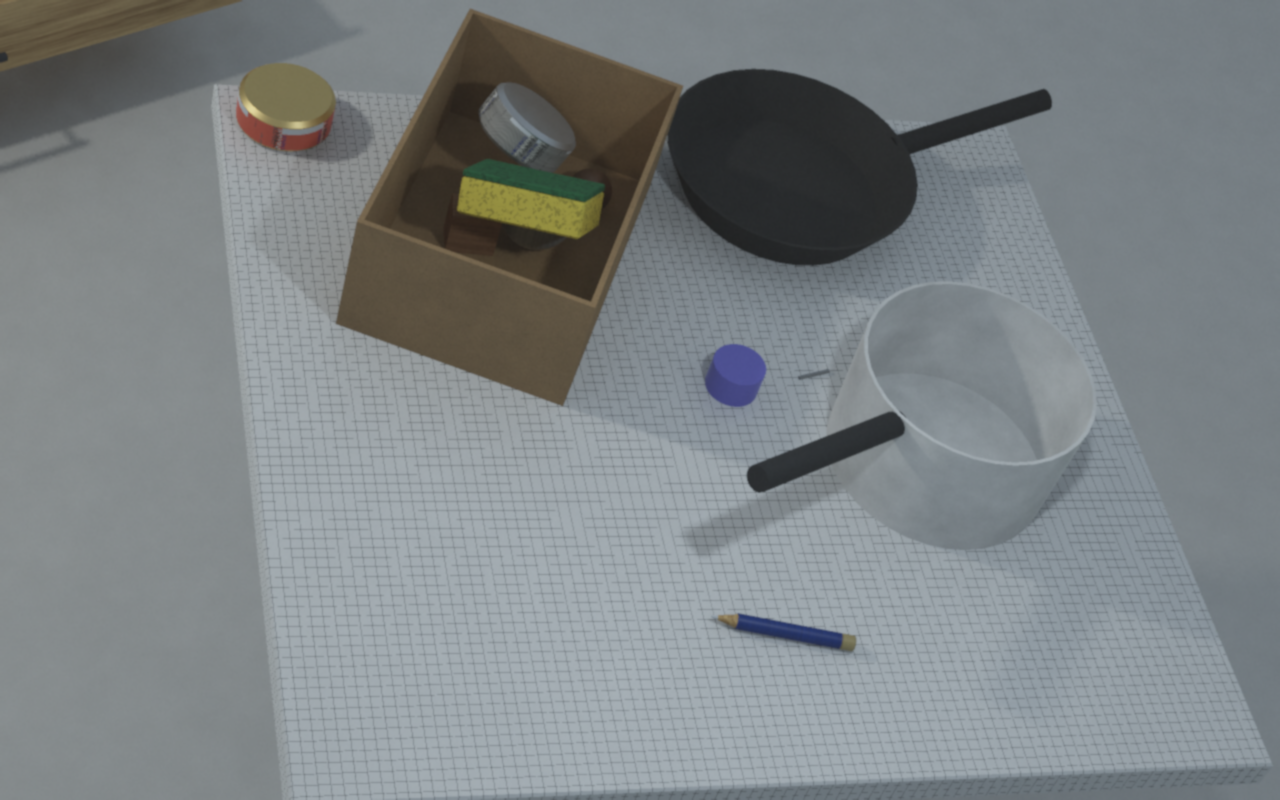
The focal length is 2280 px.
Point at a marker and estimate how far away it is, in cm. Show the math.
Position in the image: (789, 631)
Opposite edges: (711, 616), (855, 644)
Span in the image = sqrt((855 - 711)^2 + (644 - 616)^2) = 147 px
Real span ≈ 11.6 cm
Distance from the camera = focal length * real span / span in the image = 2280 * 11.6 / 147 = 179.9 cm
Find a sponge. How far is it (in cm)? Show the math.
Position in the image: (530, 198)
Opposite edges: (461, 183), (599, 213)
Span in the image = sqrt((599 - 461)^2 + (213 - 183)^2) = 141 px
Real span ≈ 11.7 cm
Distance from the camera = focal length * real span / span in the image = 2280 * 11.7 / 141 = 189.2 cm
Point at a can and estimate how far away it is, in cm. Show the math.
Position in the image: (285, 107)
Opposite edges: (238, 97), (333, 116)
Span in the image = sqrt((333 - 238)^2 + (116 - 97)^2) = 97 px
Real span ≈ 8.4 cm
Distance from the camera = focal length * real span / span in the image = 2280 * 8.4 / 97 = 197.4 cm
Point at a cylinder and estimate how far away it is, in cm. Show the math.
Position in the image: (735, 375)
Opposite edges: (724, 403), (746, 346)
Span in the image = sqrt((746 - 724)^2 + (403 - 346)^2) = 61 px
Real span ≈ 5.4 cm
Distance from the camera = focal length * real span / span in the image = 2280 * 5.4 / 61 = 201.8 cm
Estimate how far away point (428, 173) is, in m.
2.03
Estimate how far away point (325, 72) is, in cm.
307.1
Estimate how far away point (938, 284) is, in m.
1.93
